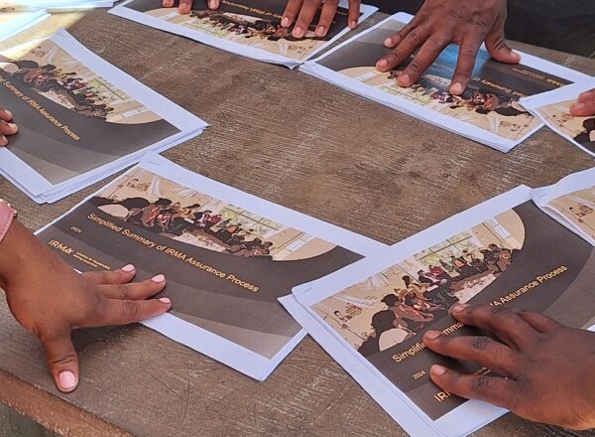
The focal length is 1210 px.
Whats the length of the white paper page at (x=252, y=208)
A) 0.30 m
B) 0.63 m
A) 0.30 m
Give me a length estimate for the booklet at (x=207, y=258).
A) 0.18 m
B) 0.29 m
B) 0.29 m
How far from the camera would you say the booklet at (x=207, y=258) is?
A) 1.23 m
B) 1.89 m
A) 1.23 m
